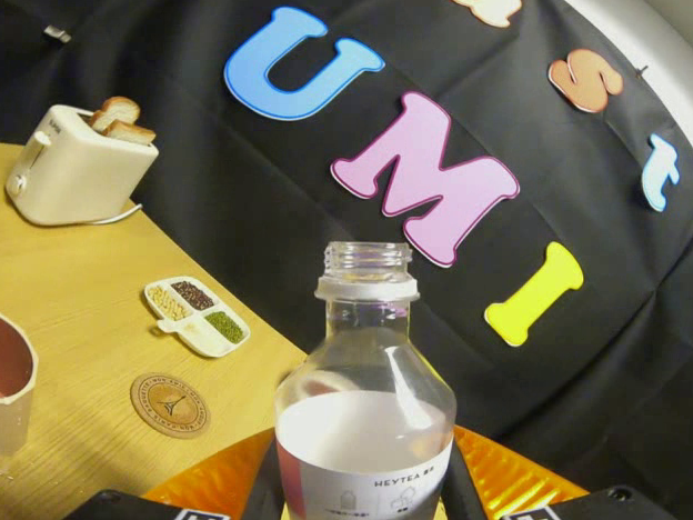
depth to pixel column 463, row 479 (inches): 4
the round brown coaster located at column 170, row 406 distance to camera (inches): 11
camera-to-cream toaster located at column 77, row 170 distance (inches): 14
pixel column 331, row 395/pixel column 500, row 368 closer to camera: pixel column 331, row 395
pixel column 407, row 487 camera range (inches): 3
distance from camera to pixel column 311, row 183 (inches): 30
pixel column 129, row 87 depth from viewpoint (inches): 28
